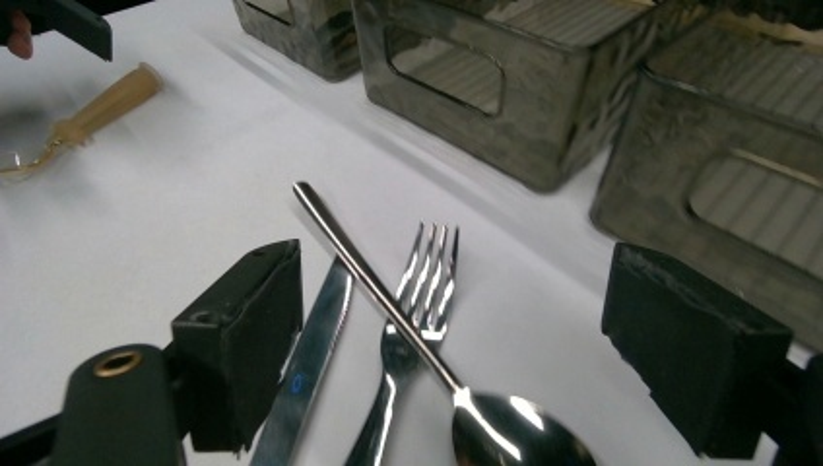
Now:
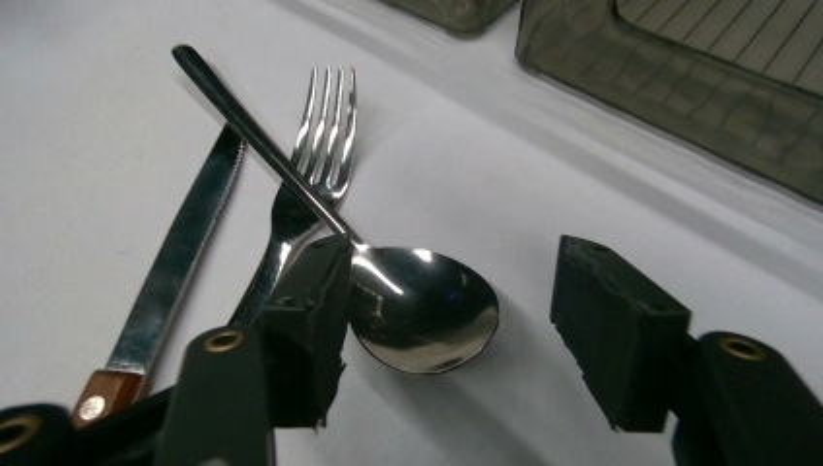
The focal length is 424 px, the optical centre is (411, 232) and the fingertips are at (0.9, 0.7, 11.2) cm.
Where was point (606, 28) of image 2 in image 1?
[676, 212]
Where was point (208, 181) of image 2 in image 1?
[324, 310]
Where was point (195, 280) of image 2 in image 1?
[315, 409]
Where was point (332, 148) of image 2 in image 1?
[433, 294]
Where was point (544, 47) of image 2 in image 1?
[615, 212]
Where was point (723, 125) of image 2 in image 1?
[785, 304]
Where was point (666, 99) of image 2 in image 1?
[727, 273]
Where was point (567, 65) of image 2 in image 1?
[636, 229]
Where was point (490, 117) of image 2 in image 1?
[568, 271]
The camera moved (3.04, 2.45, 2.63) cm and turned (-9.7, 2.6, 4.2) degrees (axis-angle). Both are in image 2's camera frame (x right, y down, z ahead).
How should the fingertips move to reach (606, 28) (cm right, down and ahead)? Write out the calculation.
Same point in image 1: (676, 212)
Lens distortion: small
Without the rotation = (676, 212) rotated by (9.7, -2.6, -4.2) degrees = (652, 121)
Parallax in y = 121 - 28 = 93 px
Pixels from centre = 121 - 232 = -111 px
Depth = (focal length * move down - pixels from centre * move ahead) / parallax = (424 * 2.45 - (-111) * 2.63) / 93 = (1038.8 - (-291.93)) / 93 = 1330.73 / 93 = 14.3 cm
Right of the camera ~ 6.7 cm
Down from the camera ~ -7.0 cm
From the fingertips = (right, down, depth) - fingertips = (6.7, -7.0, 14.3) - (0.9, 0.7, 11.2) = (5.8, -7.7, 3.1) cm
Between the fingers? no
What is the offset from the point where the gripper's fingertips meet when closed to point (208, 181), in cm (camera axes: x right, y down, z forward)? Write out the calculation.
Same point in image 1: (324, 310)
Lens distortion: small
Without the rotation = (324, 310) rotated by (9.7, -2.6, -4.2) degrees = (309, 245)
Parallax in x = 309 - 208 = 101 px
Pixels from centre = 309 - 411 = -102 px
Depth = (focal length * move right - pixels from centre * move ahead) / parallax = (424 * 3.04 - (-102) * 2.63) / 101 = (1288.96 - (-268.26)) / 101 = 1557.22 / 101 = 15.4 cm
Right of the camera = (x - centre x) * depth / focal length = (208 - 411) * 15.4 / 424 = -7.4 cm
Down from the camera = (y - centre y) * depth / focal length = (181 - 232) * 15.4 / 424 = -1.9 cm
From the fingertips = (right, down, depth) - fingertips = (-7.4, -1.9, 15.4) - (0.9, 0.7, 11.2) = (-8.3, -2.6, 4.2) cm
Between the fingers? no
